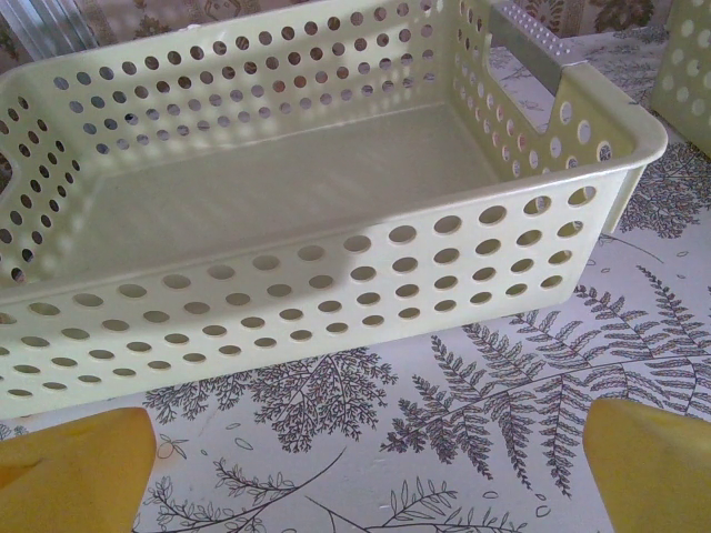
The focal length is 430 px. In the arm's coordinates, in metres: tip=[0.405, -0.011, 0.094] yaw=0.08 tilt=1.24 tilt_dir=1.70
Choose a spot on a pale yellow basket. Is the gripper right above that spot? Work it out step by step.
Pale yellow basket: at (333, 279)
Going straight down, the gripper lands at: (396, 521)
Error right in the picture ≈ -0.013 m
Error up in the picture ≈ 0.060 m
Picture right, in the arm's axes = (cos(yaw), sin(yaw)) = (cos(0.08), sin(0.08)) = (0.997, 0.080)
Picture up, in the arm's axes = (-sin(yaw), cos(yaw)) = (-0.080, 0.997)
Move = error right × picture right + error up × picture up = -0.013 × (0.997, 0.080) + 0.060 × (-0.080, 0.997) = (-0.018, 0.059) m
Goal = tip + move = (0.405, -0.011) + (-0.018, 0.059) = (0.387, 0.048) m
Distance to move = √((-0.018)² + 0.059²) = 0.062 m
Lined up (within 0.02 m)? 0.062 ≥ 0.02, so no
